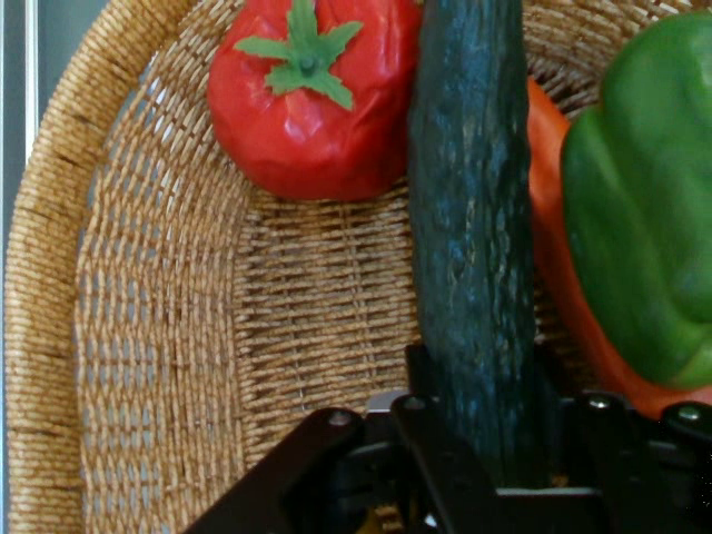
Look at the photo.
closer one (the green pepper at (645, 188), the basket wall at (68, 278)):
the green pepper
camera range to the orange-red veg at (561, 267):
194 millimeters
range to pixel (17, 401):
208 millimeters
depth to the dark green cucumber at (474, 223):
159 millimeters
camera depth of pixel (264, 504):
105 millimeters
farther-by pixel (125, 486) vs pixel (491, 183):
69 millimeters
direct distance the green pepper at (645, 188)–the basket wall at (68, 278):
182 millimeters
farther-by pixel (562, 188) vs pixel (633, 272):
29 millimeters
